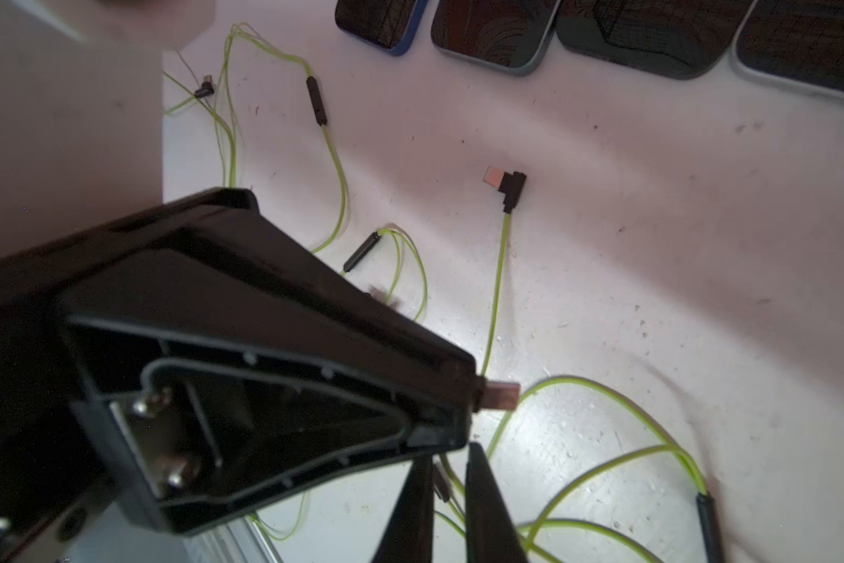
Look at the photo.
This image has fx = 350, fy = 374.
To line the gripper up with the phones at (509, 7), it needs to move 1.1 inches to the right.
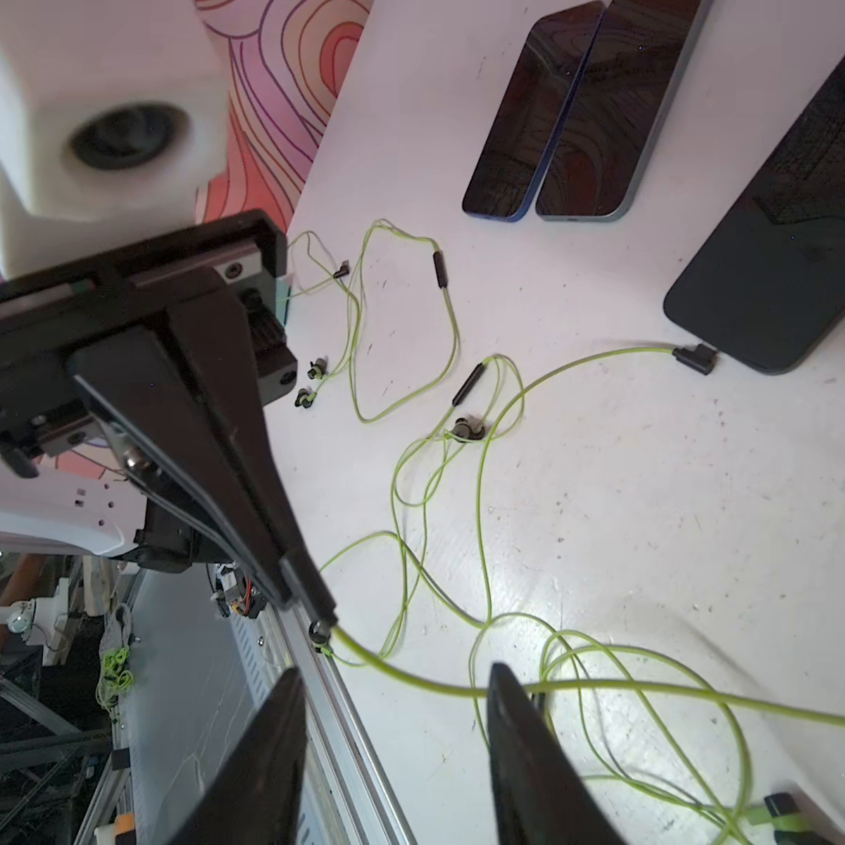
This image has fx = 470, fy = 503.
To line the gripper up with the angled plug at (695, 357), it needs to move 6.1 inches to the right.
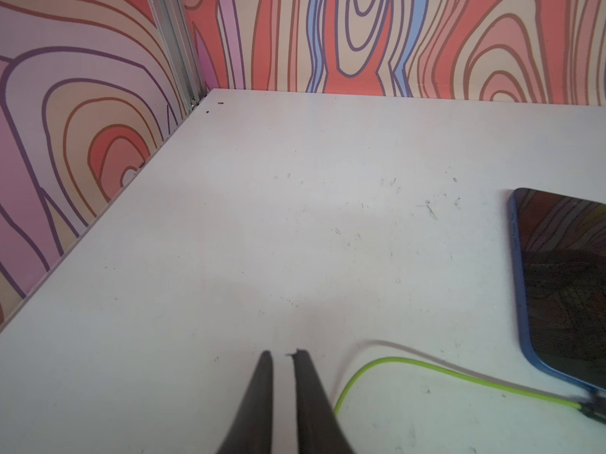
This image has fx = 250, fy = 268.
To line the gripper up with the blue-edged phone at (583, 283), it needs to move 8.0 inches to the right.
